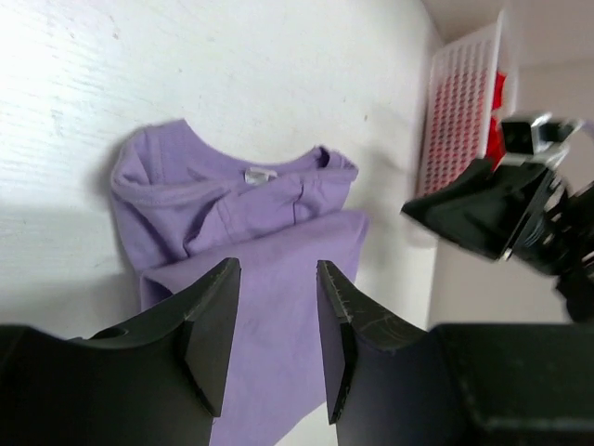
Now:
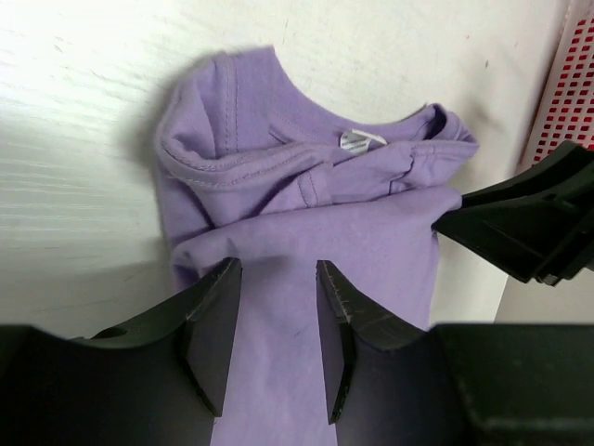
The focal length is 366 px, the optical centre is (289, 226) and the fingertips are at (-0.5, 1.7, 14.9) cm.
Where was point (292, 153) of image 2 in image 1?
[207, 184]
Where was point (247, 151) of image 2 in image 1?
[173, 184]
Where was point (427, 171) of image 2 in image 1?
[318, 193]
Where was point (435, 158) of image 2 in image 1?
[321, 182]
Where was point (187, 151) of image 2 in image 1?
[131, 183]
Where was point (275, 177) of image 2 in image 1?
[194, 199]
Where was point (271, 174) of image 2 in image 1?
[193, 196]
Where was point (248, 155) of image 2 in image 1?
[174, 185]
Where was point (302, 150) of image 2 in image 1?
[214, 182]
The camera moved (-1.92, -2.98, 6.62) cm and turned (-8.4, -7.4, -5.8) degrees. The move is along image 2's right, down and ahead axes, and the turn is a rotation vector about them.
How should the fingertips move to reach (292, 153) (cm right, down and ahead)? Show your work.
Same point in image 1: (207, 184)
Lens distortion: small
With the camera's turn undone = (207, 184) rotated by (8.4, 7.4, 5.8) degrees = (261, 124)
Disparity in x = 261 - 292 = -31 px
Pixels from centre = 261 - 289 = -28 px
Depth = (focal length * move right - pixels from centre * move ahead) / disparity = (366 * (-1.92) - (-28) * 6.62) / (-31) = (-702.72 - (-185.36)) / (-31) = -517.36 / (-31) = 16.7 cm
Right of the camera = (x - centre x) * depth / focal length = (292 - 289) * 16.7 / 366 = 0.1 cm
Down from the camera = (y - centre y) * depth / focal length = (153 - 226) * 16.7 / 366 = -3.3 cm
Offset = (right, down, depth) - fingertips = (0.1, -3.3, 16.7) - (-0.5, 1.7, 14.9) = (0.6, -5.0, 1.8) cm
Between the fingers? no
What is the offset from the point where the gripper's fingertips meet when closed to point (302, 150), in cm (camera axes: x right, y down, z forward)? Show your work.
Same point in image 1: (214, 182)
Lens distortion: small
With the camera's turn undone = (214, 182) rotated by (8.4, 7.4, 5.8) degrees = (268, 122)
Disparity in x = 268 - 302 = -34 px
Pixels from centre = 268 - 289 = -21 px
Depth = (focal length * move right - pixels from centre * move ahead) / disparity = (366 * (-1.92) - (-21) * 6.62) / (-34) = (-702.72 - (-139.02)) / (-34) = -563.7 / (-34) = 16.6 cm
Right of the camera = (x - centre x) * depth / focal length = (302 - 289) * 16.6 / 366 = 0.6 cm
Down from the camera = (y - centre y) * depth / focal length = (150 - 226) * 16.6 / 366 = -3.4 cm
Offset = (right, down, depth) - fingertips = (0.6, -3.4, 16.6) - (-0.5, 1.7, 14.9) = (1.1, -5.1, 1.7) cm
Between the fingers? no
